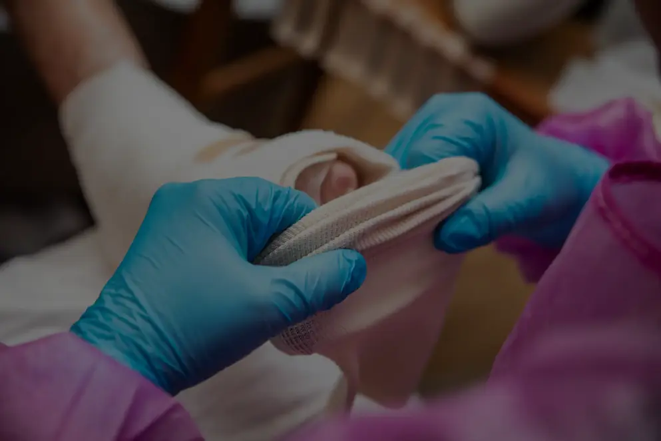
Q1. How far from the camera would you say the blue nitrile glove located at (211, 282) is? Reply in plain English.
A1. The camera is 465 millimeters from the blue nitrile glove located at (211, 282).

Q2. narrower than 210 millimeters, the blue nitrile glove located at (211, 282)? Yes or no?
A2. Yes

